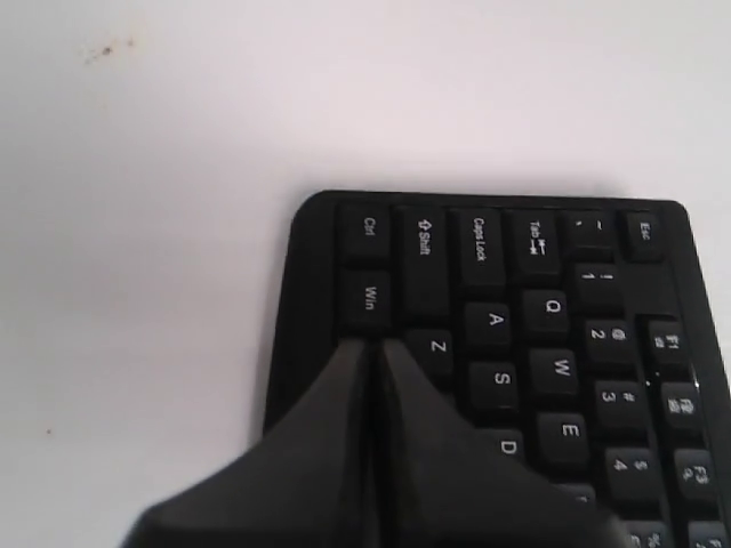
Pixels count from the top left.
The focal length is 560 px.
### State whether the key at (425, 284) lies to the right or left of the keyboard at (554, 314) as seen in the image.
Left

### Quick check: is the key too wide for fingers that open to 4 centimetres?
No

